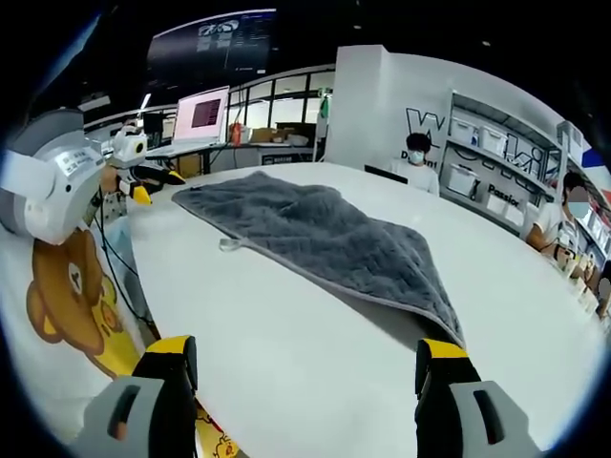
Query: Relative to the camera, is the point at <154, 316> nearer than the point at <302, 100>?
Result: Yes.
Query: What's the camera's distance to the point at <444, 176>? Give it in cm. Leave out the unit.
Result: 171.1
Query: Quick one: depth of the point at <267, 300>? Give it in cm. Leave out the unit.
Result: 21.1
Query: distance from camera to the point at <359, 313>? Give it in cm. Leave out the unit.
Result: 20.6
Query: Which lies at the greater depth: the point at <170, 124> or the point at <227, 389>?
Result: point at <170, 124>
